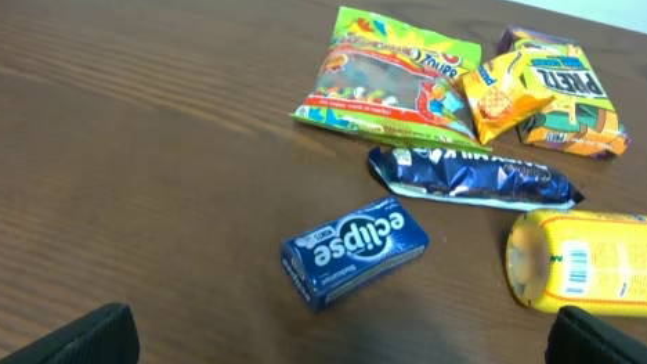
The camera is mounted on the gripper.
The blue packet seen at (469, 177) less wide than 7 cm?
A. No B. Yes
B. Yes
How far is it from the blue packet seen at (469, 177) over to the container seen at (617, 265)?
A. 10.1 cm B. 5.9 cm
A. 10.1 cm
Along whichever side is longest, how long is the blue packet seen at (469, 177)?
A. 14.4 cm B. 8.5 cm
A. 14.4 cm
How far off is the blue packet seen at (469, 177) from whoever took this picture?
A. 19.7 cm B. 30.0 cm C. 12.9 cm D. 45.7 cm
B. 30.0 cm
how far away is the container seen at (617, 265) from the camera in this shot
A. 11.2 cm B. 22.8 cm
B. 22.8 cm
